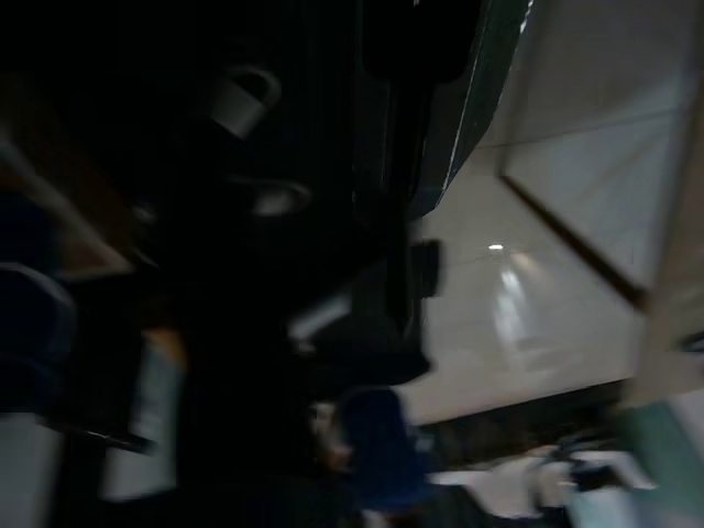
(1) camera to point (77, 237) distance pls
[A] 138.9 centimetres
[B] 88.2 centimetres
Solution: B
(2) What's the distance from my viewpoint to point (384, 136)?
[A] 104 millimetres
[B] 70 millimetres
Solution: B
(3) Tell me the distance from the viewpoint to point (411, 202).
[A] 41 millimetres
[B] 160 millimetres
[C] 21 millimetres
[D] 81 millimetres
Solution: D
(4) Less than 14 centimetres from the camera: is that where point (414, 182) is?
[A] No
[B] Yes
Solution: B
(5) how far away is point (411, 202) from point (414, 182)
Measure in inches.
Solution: 0.2 inches
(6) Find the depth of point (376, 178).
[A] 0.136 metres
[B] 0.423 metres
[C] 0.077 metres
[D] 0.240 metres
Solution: C
